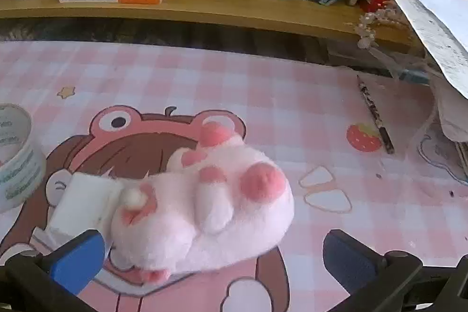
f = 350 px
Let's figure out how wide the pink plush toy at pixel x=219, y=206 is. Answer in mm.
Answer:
67 mm
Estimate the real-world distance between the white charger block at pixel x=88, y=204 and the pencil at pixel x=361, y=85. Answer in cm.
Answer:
31.6 cm
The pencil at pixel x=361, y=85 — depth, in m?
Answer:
0.375 m
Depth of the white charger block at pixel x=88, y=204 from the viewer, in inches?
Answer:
8.8 in
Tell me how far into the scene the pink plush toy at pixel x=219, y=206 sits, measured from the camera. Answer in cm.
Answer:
17.9 cm
